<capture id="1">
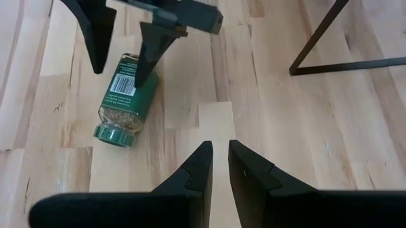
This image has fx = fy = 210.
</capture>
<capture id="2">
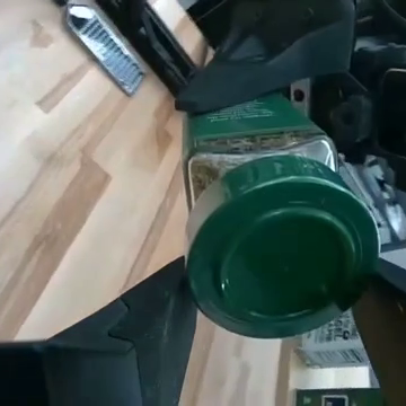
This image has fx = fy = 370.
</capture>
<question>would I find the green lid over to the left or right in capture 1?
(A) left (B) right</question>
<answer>(A)</answer>
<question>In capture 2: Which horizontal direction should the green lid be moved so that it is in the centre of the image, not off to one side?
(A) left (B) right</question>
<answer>(A)</answer>
